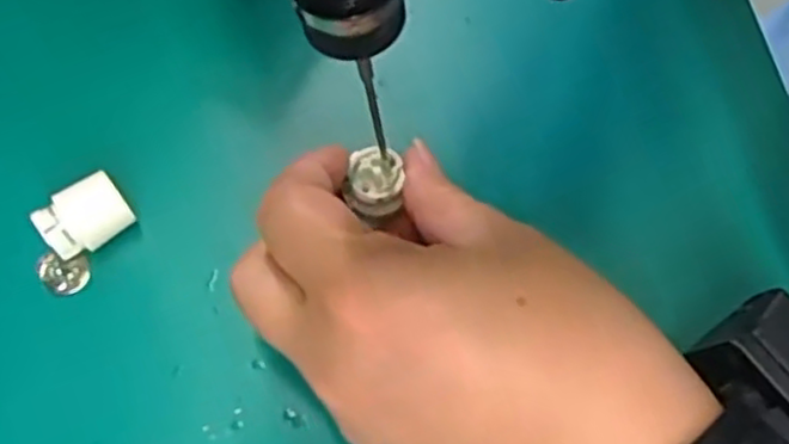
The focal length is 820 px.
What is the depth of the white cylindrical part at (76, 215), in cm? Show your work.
Edge pixels: (43, 240), (119, 190)
Physical size ≈ 3.0 cm
Size in pixels = √((119 − 43)² + (240 − 190)²) = 91 px
Distance from the camera = focal length × physical size ÷ size in pixels = 820 × 3.0 ÷ 91 = 27.0 cm
